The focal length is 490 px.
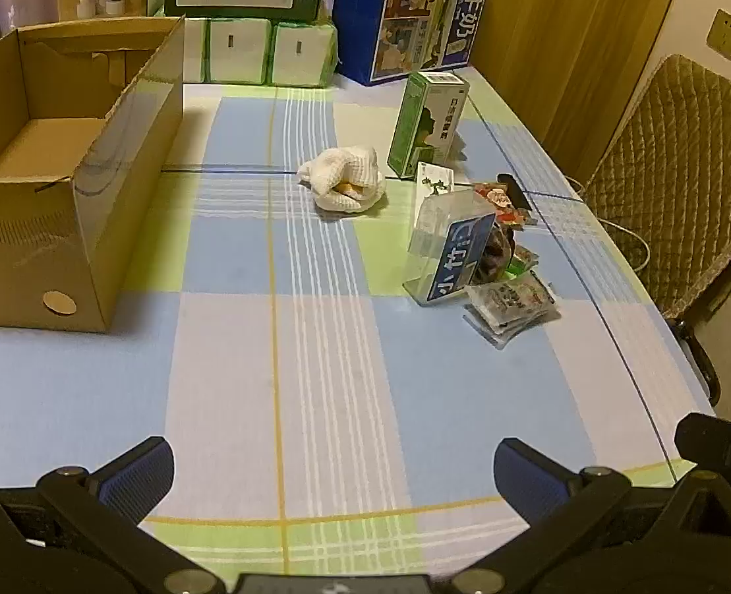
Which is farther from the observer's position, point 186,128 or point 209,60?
point 209,60

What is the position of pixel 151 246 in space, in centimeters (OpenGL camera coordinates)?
(-17.8, 4.4, -38.4)

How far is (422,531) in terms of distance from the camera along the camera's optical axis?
0.265 m

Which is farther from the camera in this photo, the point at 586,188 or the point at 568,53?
the point at 586,188

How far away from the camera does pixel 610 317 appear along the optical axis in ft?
1.423

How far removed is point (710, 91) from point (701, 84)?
0.087ft

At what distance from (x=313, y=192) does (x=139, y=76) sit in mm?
184

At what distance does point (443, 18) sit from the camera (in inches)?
27.61

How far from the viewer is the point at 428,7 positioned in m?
0.660

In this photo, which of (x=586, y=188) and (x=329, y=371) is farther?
(x=586, y=188)

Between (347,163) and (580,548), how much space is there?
404 mm

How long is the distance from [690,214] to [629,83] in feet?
1.284

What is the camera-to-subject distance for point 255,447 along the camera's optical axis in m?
0.282

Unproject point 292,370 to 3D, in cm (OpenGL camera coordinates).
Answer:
(-4.9, -4.9, -32.7)

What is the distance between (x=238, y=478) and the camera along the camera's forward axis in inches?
10.48

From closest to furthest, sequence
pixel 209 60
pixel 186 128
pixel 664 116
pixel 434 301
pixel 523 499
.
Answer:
pixel 523 499
pixel 434 301
pixel 186 128
pixel 209 60
pixel 664 116

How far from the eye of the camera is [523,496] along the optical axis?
11.1 centimetres

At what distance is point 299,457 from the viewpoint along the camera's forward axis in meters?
0.283

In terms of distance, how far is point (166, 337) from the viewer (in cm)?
32.3

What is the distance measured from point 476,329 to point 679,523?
32.5cm

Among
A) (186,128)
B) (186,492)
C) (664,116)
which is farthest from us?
(664,116)

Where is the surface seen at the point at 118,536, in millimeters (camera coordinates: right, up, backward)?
(-39, -38, -65)

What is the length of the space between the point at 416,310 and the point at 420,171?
179 mm
